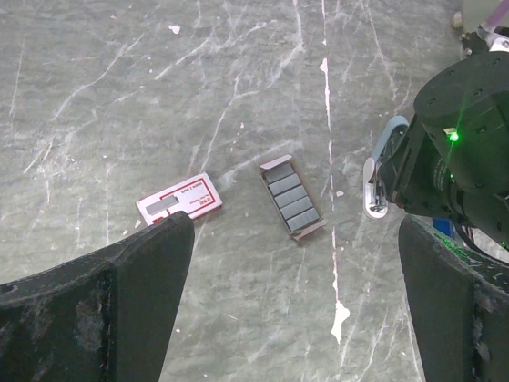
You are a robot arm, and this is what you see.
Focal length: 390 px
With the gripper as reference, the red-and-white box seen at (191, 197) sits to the left.
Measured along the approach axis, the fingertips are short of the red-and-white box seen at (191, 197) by 13.3 centimeters.
